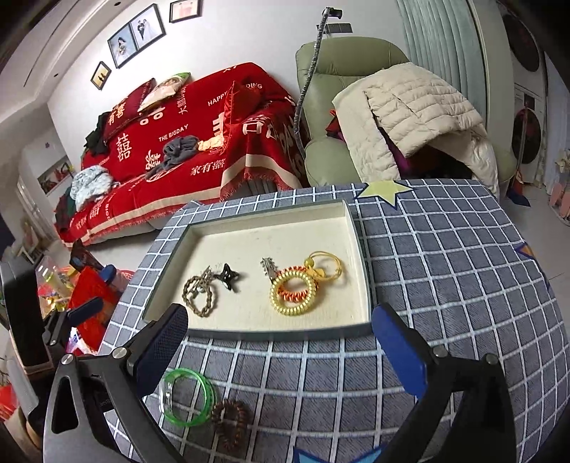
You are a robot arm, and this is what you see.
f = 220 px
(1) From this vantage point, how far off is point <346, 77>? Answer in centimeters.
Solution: 89.9cm
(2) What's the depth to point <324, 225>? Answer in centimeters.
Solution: 35.0cm
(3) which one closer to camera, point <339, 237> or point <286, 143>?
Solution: point <339, 237>
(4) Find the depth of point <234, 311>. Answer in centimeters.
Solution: 26.9cm
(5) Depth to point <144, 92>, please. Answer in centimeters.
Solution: 129.6cm
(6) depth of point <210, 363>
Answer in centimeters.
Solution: 22.3cm
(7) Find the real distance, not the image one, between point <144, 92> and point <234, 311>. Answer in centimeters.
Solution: 206.7cm
